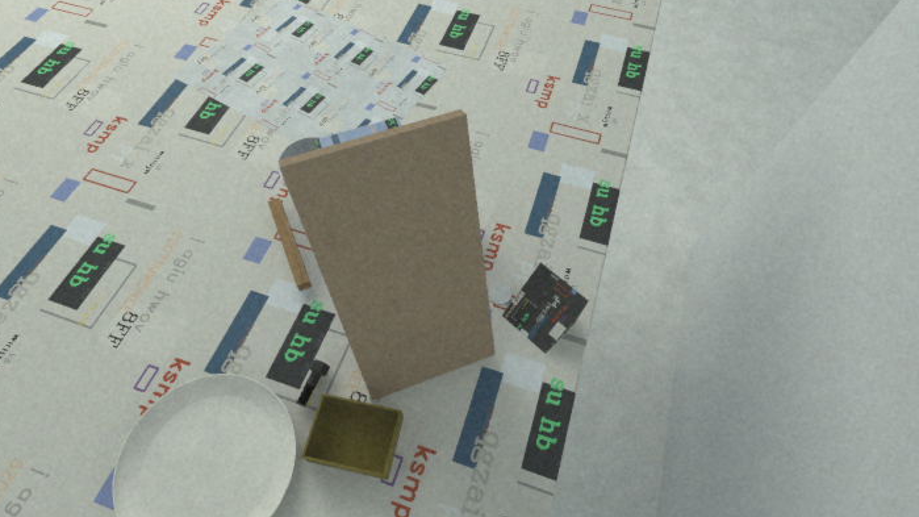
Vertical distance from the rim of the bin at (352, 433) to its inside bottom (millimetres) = 24 mm
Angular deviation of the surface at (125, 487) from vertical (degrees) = 60°
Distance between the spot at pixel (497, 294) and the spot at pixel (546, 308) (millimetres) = 55 mm
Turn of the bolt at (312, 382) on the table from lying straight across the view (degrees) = 70°
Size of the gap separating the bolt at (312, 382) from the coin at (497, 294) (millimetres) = 167 mm
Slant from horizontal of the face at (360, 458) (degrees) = 0°
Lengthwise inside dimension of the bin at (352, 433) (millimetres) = 66 mm
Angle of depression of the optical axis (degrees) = 60°
